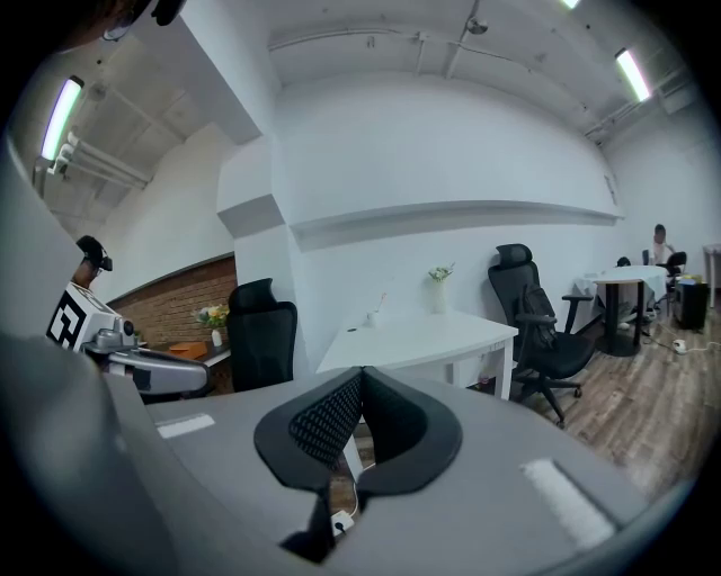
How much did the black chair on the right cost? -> Can't tell from the photo.
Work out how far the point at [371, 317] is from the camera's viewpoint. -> 1037 mm
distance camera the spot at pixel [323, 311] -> 1147 mm
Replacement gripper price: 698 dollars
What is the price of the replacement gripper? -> 698 dollars
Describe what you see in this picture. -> A wide fisheye view shows a white-walled room with black office chairs, white tables, flowers in vases and a wooden-looking floor, with a black gripper in the foreground.
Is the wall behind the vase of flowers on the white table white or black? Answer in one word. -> White
